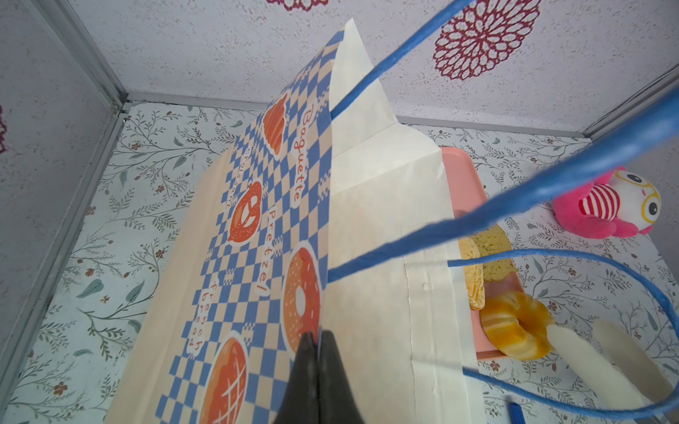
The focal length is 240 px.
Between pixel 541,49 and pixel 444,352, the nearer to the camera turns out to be pixel 444,352.
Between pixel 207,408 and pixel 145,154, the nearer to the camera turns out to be pixel 207,408.
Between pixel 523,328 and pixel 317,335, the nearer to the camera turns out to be pixel 317,335.
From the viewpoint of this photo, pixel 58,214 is 0.420 m away.
